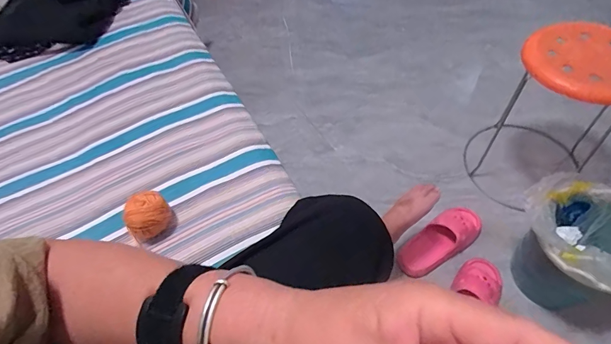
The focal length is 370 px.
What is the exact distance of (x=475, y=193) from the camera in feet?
3.823

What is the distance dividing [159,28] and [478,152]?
3.493 feet

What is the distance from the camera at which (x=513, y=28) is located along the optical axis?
1775 mm

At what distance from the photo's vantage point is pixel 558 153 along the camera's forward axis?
1302 millimetres

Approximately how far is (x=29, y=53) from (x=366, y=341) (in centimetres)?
112.6

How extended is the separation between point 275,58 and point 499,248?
127.2 centimetres

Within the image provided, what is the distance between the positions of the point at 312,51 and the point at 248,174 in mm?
1281

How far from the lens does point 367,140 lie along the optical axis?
53.60 inches

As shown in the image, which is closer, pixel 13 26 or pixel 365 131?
pixel 13 26

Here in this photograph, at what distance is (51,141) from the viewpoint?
73.3 centimetres

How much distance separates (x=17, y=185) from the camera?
679mm

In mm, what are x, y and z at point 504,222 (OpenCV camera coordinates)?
(603, 152, 1119)

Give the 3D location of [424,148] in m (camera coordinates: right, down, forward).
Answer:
(0.424, -0.084, 1.311)

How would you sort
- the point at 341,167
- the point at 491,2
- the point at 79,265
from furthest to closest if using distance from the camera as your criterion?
the point at 491,2
the point at 341,167
the point at 79,265

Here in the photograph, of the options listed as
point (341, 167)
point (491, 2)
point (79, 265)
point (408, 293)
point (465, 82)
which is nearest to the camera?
point (408, 293)

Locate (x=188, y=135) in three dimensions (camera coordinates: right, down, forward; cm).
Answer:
(-21.9, -6.8, 69.3)

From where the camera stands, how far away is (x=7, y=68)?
93.8 centimetres

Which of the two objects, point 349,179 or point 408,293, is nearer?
point 408,293

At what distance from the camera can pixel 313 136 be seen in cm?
135.4

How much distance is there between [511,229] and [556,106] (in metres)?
0.532

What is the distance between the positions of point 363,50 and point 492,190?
850 millimetres

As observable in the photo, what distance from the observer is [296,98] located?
1517 millimetres
